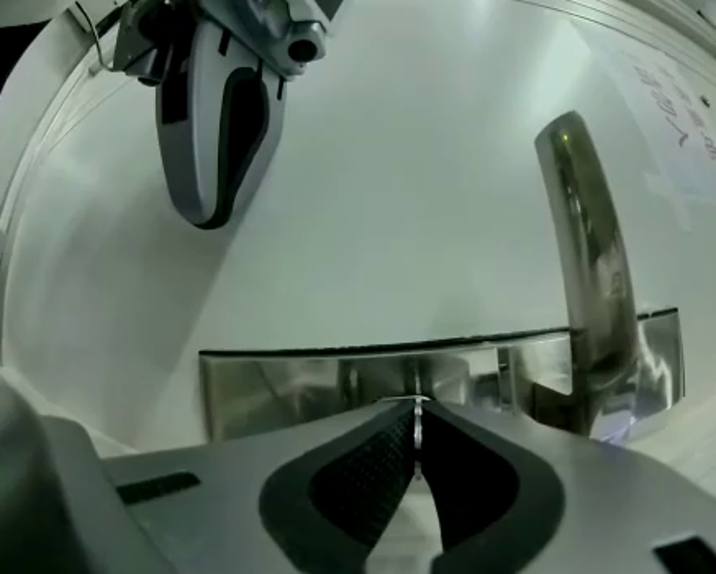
Query: Is the camera closer to the lever handle located at x=589, y=266 than to the point located at x=418, y=427? (Y/N)
Result: Y.
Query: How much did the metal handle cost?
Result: The photo doesn't show what the handle cost, so I can't tell.
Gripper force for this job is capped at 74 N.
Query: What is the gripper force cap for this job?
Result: The gripper force is capped at 74 N.
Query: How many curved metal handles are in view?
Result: Just one.
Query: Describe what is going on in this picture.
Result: A gripper with grey and black fingers is up close to a pale door-like surface with a shiny metal plate and a curved metal handle. Another grey and black gripper part reaches in from the upper left. A sheet of paper with handwriting is stuck to the surface at the upper right.
